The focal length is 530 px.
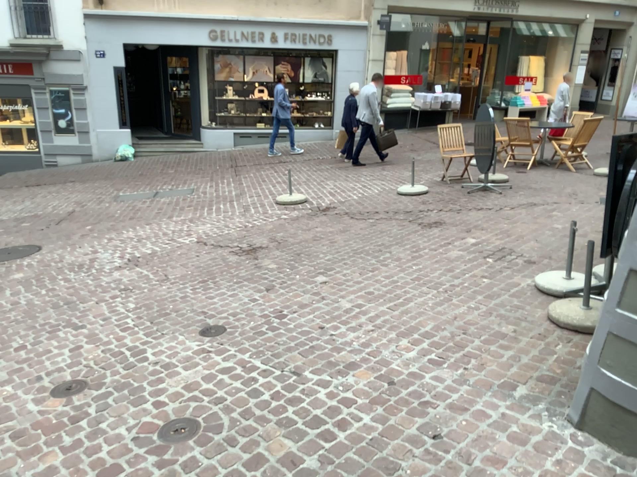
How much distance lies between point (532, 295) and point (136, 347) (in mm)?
2814

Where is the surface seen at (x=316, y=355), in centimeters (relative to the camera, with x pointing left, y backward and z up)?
(-2, -318, -70)

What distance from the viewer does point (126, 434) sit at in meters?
2.54

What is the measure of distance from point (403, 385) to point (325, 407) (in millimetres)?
446

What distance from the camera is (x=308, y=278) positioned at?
450 cm

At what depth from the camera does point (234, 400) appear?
2.77 metres

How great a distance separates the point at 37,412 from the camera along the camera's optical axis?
9.12 ft

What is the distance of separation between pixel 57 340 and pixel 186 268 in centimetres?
152

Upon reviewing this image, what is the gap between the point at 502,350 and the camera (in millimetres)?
3105

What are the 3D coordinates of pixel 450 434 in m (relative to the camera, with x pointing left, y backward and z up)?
(-0.61, -2.37, -0.88)

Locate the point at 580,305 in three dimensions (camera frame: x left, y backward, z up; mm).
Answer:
(-1738, -3441, -436)

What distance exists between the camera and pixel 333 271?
465 centimetres

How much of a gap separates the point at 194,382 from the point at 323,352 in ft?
2.55

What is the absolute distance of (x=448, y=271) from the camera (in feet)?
14.8

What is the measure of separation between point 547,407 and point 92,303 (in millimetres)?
3432

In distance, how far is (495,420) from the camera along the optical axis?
96.5 inches

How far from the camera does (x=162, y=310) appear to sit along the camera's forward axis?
4.02 metres

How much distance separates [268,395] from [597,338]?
159 centimetres
